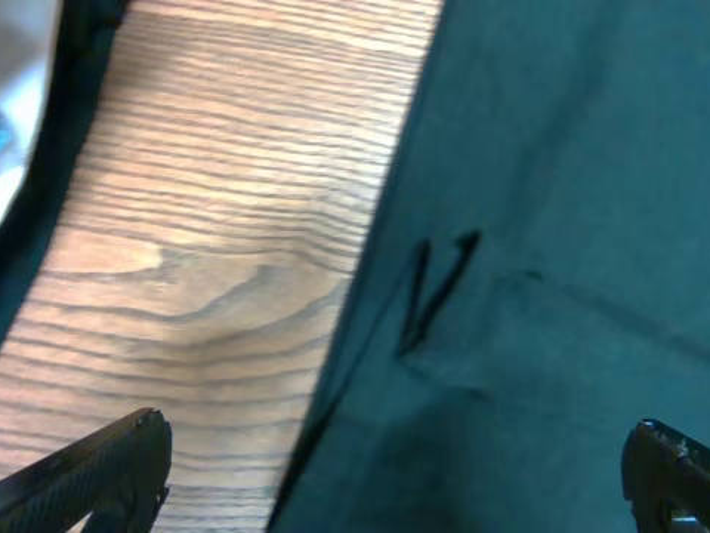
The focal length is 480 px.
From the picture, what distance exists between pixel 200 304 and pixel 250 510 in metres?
0.075

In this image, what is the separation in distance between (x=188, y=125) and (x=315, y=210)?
5.9 cm

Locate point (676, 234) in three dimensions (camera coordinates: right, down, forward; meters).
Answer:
(0.127, -0.013, 0.177)

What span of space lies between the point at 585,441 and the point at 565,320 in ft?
0.148

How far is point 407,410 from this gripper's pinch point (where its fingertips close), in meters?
0.082

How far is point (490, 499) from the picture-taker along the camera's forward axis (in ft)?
0.554

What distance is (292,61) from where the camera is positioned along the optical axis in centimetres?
19.0

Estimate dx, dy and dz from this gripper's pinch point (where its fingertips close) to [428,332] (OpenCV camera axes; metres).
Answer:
(0.019, -0.010, 0.081)

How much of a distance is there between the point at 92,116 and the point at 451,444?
0.181m

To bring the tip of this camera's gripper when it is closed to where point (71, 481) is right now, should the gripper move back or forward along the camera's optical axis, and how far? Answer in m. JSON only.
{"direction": "back", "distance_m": 0.023}

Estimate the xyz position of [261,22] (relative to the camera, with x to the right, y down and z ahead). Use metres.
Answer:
(-0.036, -0.096, 0.192)

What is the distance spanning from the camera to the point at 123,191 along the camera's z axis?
0.187 metres

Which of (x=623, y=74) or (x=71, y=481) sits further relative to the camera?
(x=623, y=74)

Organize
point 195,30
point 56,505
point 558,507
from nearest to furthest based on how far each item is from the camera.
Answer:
point 56,505, point 558,507, point 195,30

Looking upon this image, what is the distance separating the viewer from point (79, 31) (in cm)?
17.7

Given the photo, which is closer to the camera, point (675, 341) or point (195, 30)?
point (675, 341)

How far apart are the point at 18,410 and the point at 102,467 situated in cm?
12.9

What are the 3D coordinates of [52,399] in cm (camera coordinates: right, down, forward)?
(-10.6, 4.7, 17.9)

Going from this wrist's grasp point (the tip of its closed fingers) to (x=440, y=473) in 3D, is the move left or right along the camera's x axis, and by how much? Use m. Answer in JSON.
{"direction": "right", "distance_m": 0.023}

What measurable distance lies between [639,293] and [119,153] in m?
0.205

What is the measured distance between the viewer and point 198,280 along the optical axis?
182mm

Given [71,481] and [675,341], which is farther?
[675,341]

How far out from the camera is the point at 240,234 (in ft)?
0.601

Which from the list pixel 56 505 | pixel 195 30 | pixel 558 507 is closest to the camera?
pixel 56 505

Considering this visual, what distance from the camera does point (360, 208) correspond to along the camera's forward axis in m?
0.183

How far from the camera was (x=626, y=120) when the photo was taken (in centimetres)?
18.3

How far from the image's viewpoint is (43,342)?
0.595 feet
